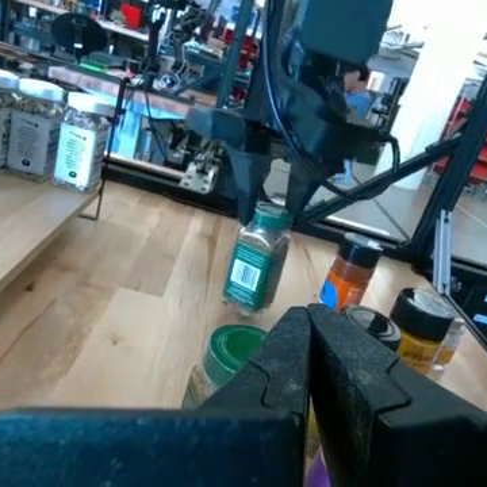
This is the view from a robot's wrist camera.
Q1. How long does the green-lidded spice jar measure from end to end, in centimeters? Roughly is fine.
A1. 11

Q2. Compared to 9 centimeters, is the green-lidded spice jar wider?
A2. no

Q3. depth of the green-lidded spice jar
Give it in centimeters. Roughly is fine.
A3. 42

